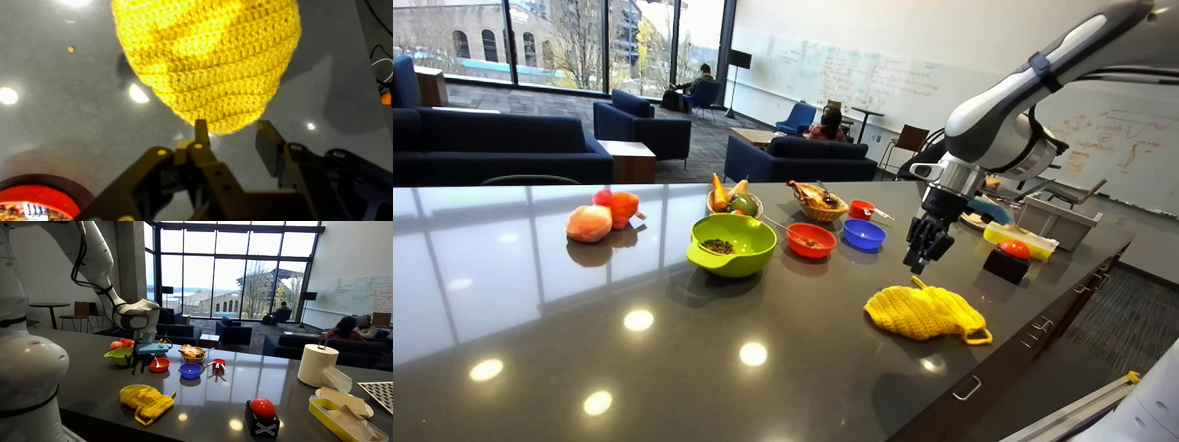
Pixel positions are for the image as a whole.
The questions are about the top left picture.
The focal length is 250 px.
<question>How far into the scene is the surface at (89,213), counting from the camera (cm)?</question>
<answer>8.1 centimeters</answer>
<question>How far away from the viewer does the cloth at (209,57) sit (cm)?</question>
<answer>17.2 centimeters</answer>
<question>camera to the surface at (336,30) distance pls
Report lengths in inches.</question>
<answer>11.1 inches</answer>
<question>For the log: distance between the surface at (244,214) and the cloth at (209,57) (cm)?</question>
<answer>12.0 centimeters</answer>
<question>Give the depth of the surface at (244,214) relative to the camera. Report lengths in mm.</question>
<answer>73 millimeters</answer>
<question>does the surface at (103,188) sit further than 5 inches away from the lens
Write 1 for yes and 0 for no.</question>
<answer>1</answer>
